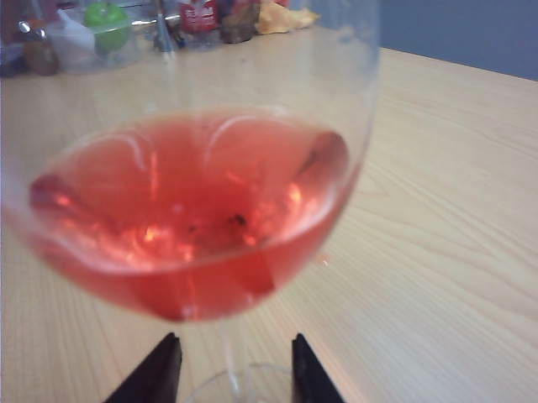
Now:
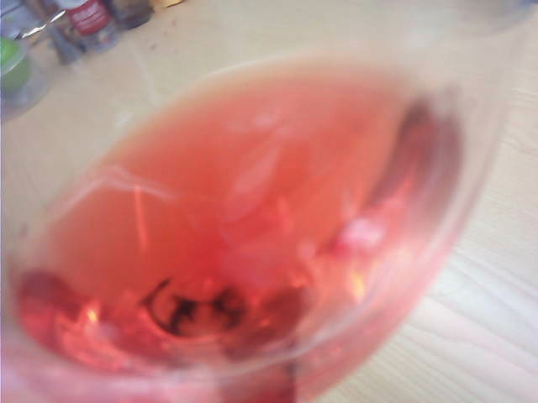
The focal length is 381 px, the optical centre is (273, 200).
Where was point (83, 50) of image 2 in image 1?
[181, 46]
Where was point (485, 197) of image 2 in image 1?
out of view
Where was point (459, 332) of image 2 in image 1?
[518, 305]
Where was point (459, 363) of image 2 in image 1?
[515, 330]
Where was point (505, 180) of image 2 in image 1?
out of view
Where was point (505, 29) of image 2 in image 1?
out of view
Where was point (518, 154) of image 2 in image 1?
out of view
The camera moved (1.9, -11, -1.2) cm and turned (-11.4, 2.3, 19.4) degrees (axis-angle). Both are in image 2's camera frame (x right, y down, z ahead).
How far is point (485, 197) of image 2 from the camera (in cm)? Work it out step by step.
Match in image 1: out of view, so can't triangulate
Depth ≈ 28.6 cm
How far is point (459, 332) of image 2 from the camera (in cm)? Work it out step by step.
Match in image 1: (518, 305)
Lens distortion: small
Corrected for the turn = (518, 305) rotated by (11.4, -2.3, -19.4) degrees = (502, 146)
Disparity in y = 146 - 332 = -186 px
Pixels from centre = 146 - 200 = -54 px
Depth = (focal length * move down - pixels from centre * move ahead) / disparity = (381 * (-11) - (-54) * (-1.2)) / (-186) = (-4191 - 64.8) / (-186) = -4255.8 / (-186) = 22.9 cm
